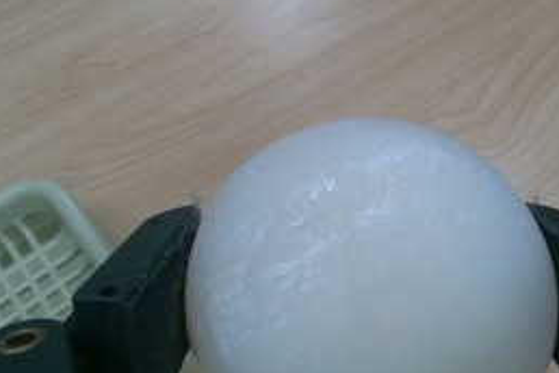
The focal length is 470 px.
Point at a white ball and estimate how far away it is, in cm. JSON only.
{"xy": [373, 298], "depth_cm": 6.9}
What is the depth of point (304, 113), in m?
0.257
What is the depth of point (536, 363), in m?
0.075
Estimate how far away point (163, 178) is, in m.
0.240
